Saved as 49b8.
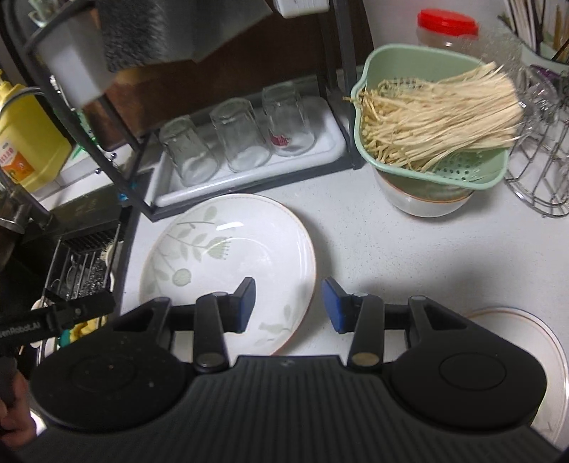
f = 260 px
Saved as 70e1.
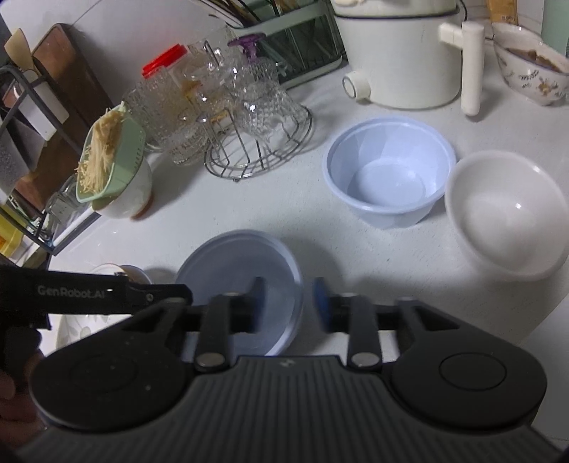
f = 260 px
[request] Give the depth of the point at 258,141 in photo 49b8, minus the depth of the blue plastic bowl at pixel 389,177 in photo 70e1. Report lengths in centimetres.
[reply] 8.6 cm
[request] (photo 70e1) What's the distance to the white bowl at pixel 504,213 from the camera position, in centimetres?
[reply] approximately 18.2 cm
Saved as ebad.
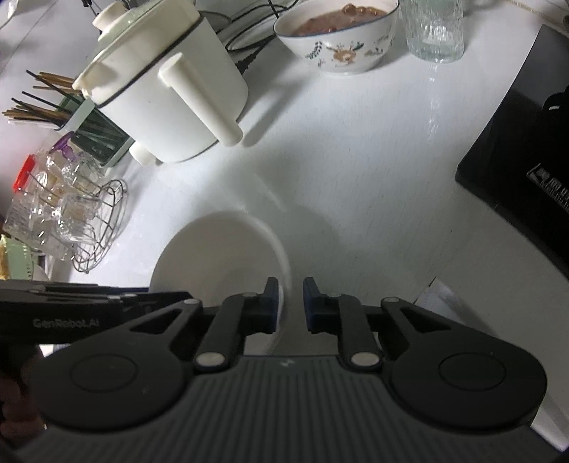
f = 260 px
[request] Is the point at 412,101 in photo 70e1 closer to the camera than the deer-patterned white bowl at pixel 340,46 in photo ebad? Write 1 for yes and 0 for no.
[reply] 0
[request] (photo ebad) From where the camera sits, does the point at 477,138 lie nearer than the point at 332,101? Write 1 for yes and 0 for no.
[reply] 1
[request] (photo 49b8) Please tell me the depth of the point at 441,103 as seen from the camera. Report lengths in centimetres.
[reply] approximately 17.6 cm
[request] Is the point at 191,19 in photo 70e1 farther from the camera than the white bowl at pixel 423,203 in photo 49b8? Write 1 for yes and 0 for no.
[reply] 1
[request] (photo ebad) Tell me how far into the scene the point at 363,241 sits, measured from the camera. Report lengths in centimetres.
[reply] approximately 18.9 cm
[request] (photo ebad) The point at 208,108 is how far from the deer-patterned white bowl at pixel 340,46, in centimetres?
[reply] approximately 14.2 cm
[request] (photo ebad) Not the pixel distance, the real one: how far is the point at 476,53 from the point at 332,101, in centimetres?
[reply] approximately 21.4 cm
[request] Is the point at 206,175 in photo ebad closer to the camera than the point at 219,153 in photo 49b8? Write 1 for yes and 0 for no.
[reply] 1
